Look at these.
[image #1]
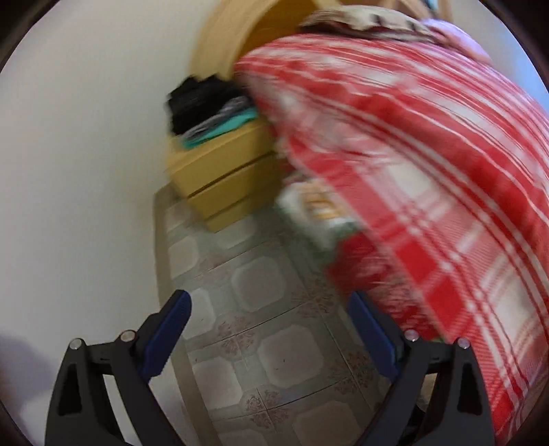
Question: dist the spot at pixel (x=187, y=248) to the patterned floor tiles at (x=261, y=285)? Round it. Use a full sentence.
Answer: In the real scene, the spot at pixel (x=187, y=248) and the patterned floor tiles at (x=261, y=285) are separated by 16 inches, point to point.

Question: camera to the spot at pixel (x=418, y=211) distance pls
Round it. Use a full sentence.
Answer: From the viewpoint of this photo, the spot at pixel (x=418, y=211) is 5 inches away.

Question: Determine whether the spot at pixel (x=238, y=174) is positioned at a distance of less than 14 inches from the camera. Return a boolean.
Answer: false

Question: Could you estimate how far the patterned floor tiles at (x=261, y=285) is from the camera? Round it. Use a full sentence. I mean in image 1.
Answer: The patterned floor tiles at (x=261, y=285) appear at a camera distance of 29 inches.

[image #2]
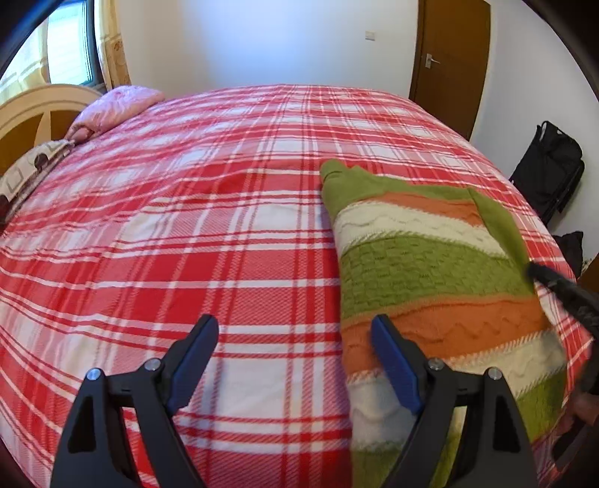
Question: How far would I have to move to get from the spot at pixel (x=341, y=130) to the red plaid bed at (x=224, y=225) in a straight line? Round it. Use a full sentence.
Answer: The red plaid bed at (x=224, y=225) lies at a distance from the spot at pixel (x=341, y=130) of about 13 inches.

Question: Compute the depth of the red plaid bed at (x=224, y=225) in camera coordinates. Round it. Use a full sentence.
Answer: The red plaid bed at (x=224, y=225) appears at a camera distance of 9 inches.

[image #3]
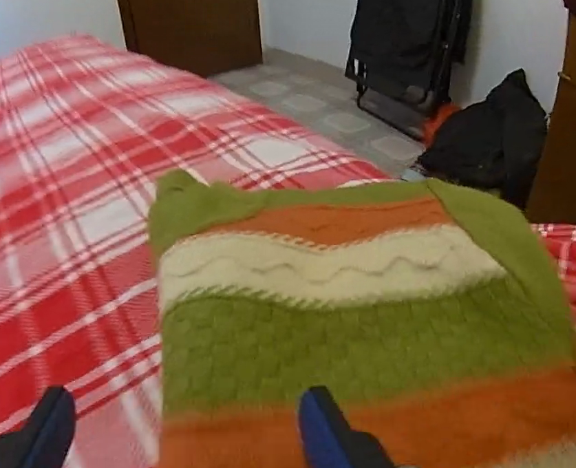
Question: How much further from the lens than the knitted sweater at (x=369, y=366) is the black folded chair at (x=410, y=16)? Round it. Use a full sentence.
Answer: Measured from the camera, the black folded chair at (x=410, y=16) sits behind the knitted sweater at (x=369, y=366) by 54 inches.

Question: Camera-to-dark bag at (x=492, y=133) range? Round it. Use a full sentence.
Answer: Measured from the camera, the dark bag at (x=492, y=133) is 52 inches away.

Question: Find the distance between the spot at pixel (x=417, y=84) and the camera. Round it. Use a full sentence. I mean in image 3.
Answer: The spot at pixel (x=417, y=84) appears at a camera distance of 64 inches.

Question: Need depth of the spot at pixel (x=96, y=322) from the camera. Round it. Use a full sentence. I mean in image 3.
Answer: The camera is separated from the spot at pixel (x=96, y=322) by 9 inches.

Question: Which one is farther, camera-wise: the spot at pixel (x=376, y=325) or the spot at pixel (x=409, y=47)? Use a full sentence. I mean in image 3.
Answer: Of the spot at pixel (x=376, y=325) and the spot at pixel (x=409, y=47), the one sitting further away is the spot at pixel (x=409, y=47).

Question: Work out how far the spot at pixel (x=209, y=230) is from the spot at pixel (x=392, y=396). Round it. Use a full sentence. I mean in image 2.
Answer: The real-world distance between the spot at pixel (x=209, y=230) and the spot at pixel (x=392, y=396) is approximately 8 inches.

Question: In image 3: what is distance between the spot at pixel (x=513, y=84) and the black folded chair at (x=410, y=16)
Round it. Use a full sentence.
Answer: The straight-line distance between the spot at pixel (x=513, y=84) and the black folded chair at (x=410, y=16) is 19 inches.

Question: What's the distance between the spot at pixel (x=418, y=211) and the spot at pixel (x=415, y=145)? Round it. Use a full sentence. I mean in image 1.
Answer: Taking depth into account, the spot at pixel (x=418, y=211) and the spot at pixel (x=415, y=145) are 3 inches apart.

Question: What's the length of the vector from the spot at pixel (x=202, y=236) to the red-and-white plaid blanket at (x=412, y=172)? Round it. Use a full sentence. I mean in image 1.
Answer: The real-world distance between the spot at pixel (x=202, y=236) and the red-and-white plaid blanket at (x=412, y=172) is approximately 35 inches.

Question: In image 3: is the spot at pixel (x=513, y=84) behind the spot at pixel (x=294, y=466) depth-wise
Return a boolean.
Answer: true

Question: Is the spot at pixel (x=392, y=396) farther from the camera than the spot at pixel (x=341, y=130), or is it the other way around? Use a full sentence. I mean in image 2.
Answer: Of the spot at pixel (x=392, y=396) and the spot at pixel (x=341, y=130), the more remote from the camera is the spot at pixel (x=341, y=130).

